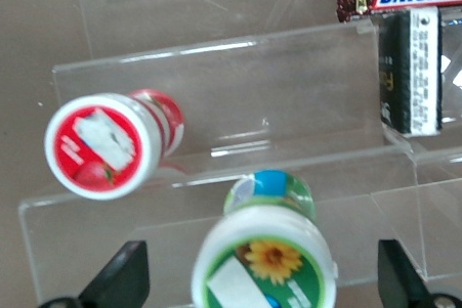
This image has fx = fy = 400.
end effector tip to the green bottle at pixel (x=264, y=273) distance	12mm
